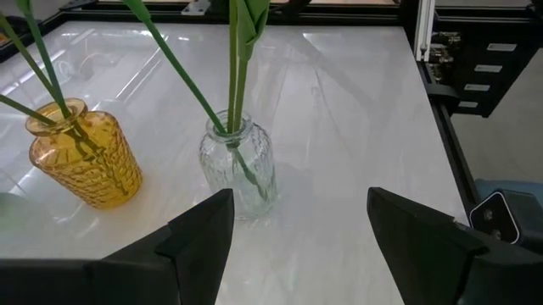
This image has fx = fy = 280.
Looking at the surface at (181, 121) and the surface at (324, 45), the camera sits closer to the surface at (181, 121).
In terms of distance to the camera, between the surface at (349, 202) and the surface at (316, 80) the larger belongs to the surface at (316, 80).
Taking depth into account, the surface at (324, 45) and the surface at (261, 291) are 0.414 m apart.
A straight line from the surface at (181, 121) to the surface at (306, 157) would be 0.176 m long.
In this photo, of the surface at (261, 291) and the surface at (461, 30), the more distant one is the surface at (461, 30).
